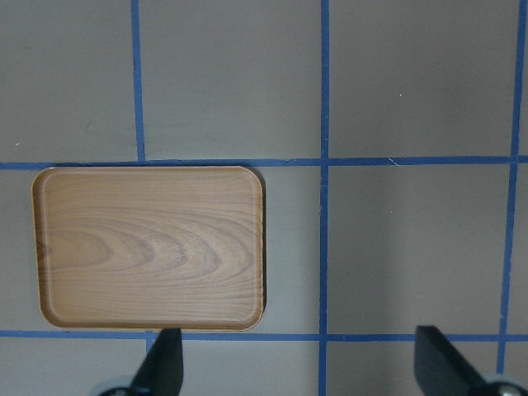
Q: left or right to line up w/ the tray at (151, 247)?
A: Left
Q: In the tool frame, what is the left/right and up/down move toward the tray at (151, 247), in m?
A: 0.172 m left, 0.049 m down
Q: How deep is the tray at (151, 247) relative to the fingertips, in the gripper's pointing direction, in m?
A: About 0.359 m
